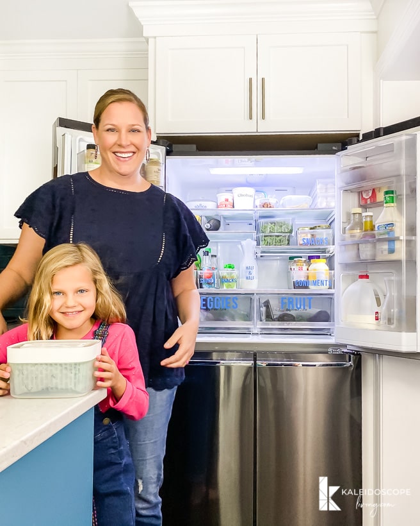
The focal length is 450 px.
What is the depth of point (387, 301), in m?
1.81
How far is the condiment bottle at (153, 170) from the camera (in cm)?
180.1
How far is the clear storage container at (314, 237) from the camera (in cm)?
216.2
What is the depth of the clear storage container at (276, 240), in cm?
218.4
